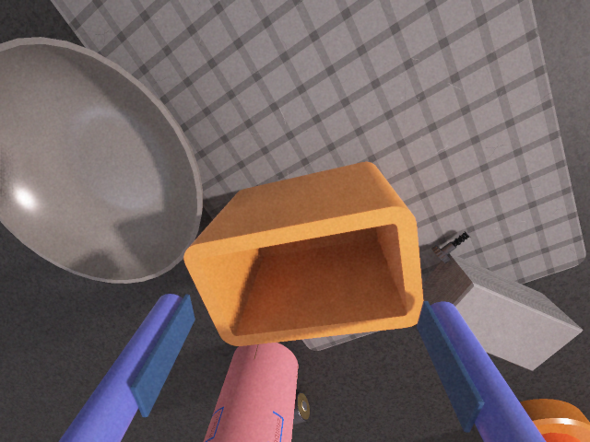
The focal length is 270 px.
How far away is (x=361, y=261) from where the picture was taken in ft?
0.601

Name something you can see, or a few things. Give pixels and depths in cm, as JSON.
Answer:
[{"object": "bolt", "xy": [449, 248], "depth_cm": 19.8}, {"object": "block", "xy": [501, 312], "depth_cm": 18.0}, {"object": "can", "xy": [256, 396], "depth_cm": 21.2}, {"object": "bin", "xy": [312, 269], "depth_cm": 19.0}, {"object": "bowl", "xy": [92, 165], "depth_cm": 20.3}]

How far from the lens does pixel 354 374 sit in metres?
0.276

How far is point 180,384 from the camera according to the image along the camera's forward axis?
0.309m

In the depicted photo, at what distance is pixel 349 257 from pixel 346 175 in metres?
0.059

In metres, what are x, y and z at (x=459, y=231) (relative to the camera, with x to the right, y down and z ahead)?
(0.122, 0.008, 0.202)

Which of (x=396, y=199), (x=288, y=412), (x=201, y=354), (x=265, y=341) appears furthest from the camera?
(x=201, y=354)

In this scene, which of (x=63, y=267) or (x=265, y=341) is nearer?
(x=265, y=341)

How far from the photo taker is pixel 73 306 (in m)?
0.273

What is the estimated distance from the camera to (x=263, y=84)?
0.568 ft

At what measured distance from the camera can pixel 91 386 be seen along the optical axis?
0.326 m

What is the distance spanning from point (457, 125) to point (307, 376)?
26.4cm

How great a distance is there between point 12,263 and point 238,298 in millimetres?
249

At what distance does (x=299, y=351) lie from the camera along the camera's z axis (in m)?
0.270

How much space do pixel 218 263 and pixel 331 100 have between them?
121mm

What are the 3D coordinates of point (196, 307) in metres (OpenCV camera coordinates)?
(-0.093, 0.081, 0.258)

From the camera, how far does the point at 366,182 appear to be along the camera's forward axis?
0.479 feet

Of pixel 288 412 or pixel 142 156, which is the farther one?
pixel 288 412
